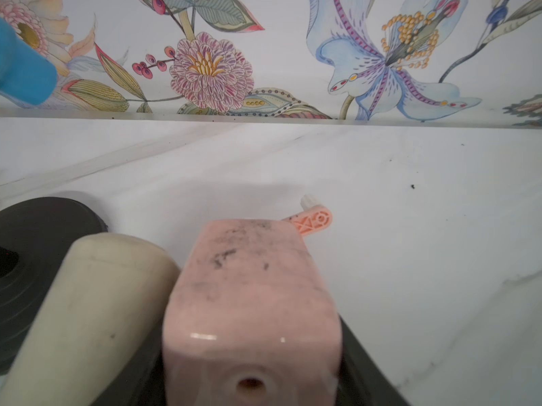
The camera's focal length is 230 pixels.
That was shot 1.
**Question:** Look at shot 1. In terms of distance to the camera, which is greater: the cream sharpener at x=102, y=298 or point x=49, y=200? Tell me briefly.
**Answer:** Probably point x=49, y=200.

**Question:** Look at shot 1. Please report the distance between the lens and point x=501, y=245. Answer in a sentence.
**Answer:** The camera is 7.9 inches from point x=501, y=245.

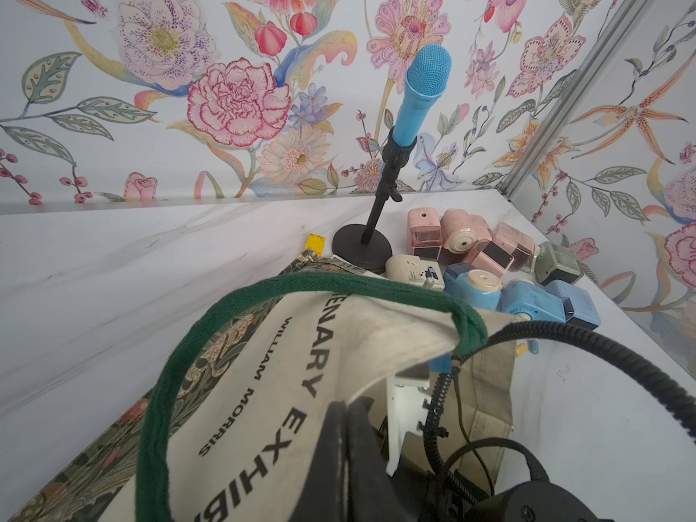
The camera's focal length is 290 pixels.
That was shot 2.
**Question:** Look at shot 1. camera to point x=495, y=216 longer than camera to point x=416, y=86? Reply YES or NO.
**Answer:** NO.

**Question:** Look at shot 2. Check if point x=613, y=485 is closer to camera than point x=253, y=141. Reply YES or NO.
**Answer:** YES.

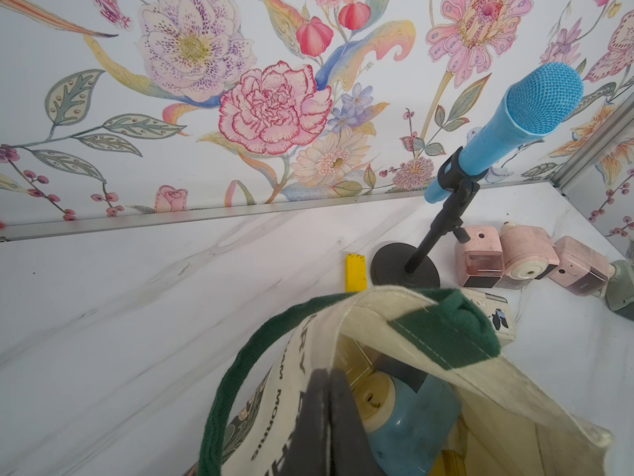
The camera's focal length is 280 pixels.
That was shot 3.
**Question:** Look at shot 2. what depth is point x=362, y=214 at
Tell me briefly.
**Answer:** 23.8 inches or so.

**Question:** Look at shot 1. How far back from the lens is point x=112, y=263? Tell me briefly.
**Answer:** Somewhere near 3.1 inches.

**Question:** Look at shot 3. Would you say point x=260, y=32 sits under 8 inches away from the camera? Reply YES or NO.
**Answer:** NO.

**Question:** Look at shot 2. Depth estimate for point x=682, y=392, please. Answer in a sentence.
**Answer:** It's about 4.2 inches away.

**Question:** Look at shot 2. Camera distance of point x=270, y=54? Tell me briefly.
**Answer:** About 16.8 inches from the camera.

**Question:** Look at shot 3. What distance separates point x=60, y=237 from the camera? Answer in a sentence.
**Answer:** It's about 15.8 inches away.

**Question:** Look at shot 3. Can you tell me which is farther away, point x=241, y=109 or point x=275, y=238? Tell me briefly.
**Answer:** Farther: point x=275, y=238

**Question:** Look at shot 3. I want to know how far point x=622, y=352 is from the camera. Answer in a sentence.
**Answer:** The camera is 16.4 inches from point x=622, y=352.

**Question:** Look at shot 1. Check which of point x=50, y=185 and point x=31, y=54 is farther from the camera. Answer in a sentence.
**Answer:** It would be point x=50, y=185.

